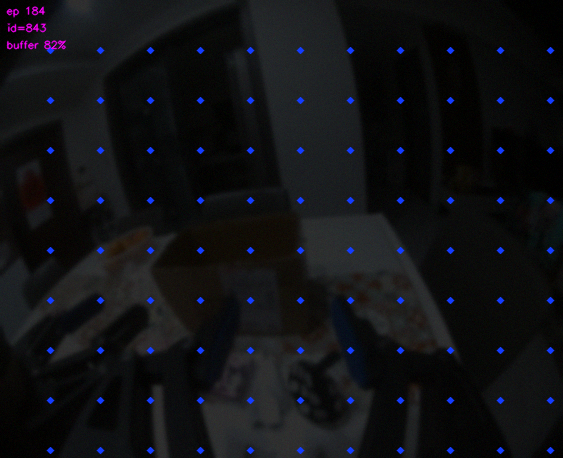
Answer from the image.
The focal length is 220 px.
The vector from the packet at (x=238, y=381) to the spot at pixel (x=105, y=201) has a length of 2.44 metres.
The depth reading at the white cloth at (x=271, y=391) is 0.23 metres.
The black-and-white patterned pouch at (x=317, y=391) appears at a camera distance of 0.18 metres.
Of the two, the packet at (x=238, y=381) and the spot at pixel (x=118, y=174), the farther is the spot at pixel (x=118, y=174).
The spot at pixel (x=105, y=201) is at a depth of 1.70 metres.
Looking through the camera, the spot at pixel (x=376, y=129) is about 3.19 metres away.
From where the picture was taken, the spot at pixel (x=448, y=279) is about 0.36 metres away.
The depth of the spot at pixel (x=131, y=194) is 1.74 metres.
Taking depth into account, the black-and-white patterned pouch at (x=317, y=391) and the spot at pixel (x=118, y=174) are 2.32 metres apart.
